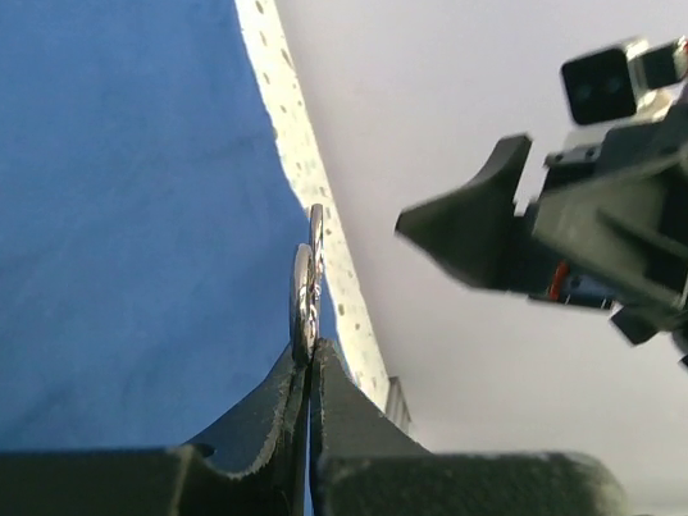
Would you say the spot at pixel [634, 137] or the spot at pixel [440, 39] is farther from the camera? The spot at pixel [440, 39].
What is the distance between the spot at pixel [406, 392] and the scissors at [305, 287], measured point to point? About 629 millimetres.
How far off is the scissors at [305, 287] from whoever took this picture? About 139 millimetres.
